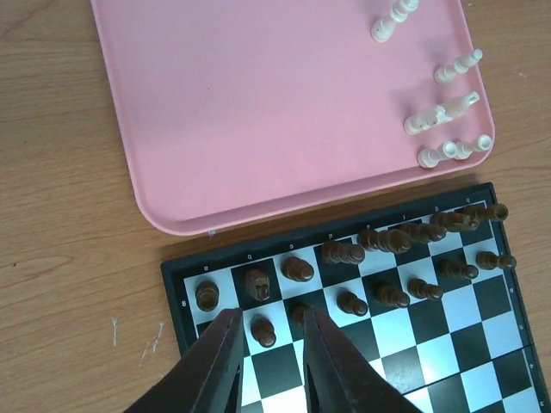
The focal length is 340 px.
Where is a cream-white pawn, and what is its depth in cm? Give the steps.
Location: (429, 158)
Edge pixels: (419, 161), (457, 149)
Apparent size = sqrt((457 - 419)^2 + (161 - 149)^2) = 40 px
Real size ≈ 3.1 cm
Depth = focal length * real size / apparent size = 340 * 3.1 / 40 = 26.4 cm
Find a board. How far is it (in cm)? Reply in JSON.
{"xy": [456, 353], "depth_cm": 26.8}
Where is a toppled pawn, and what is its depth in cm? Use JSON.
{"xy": [486, 260], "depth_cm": 27.2}
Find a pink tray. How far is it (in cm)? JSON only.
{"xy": [261, 109], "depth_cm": 26.8}
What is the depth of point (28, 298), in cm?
22.6
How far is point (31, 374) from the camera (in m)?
0.22
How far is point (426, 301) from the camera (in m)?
0.27
